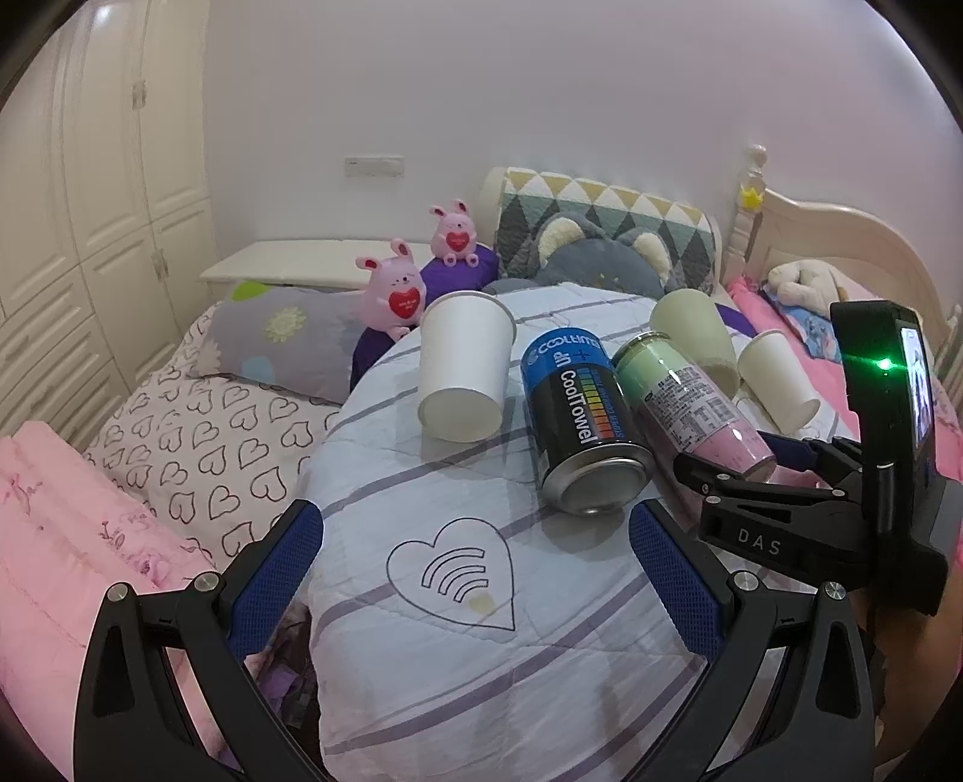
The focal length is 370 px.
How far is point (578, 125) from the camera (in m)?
0.894
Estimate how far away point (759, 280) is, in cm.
97.8
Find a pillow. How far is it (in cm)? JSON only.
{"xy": [286, 337], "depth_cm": 88.8}
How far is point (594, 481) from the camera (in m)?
0.178
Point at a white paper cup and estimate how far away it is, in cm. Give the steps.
Pixel: (466, 326)
Opposite edges: (420, 359), (507, 373)
Apparent size = √((507 − 420)² + (373 − 359)²) = 88 px
Physical size ≈ 5.5 cm
Depth = focal length × physical size ÷ apparent size = 370 × 5.5 ÷ 88 = 23.1 cm
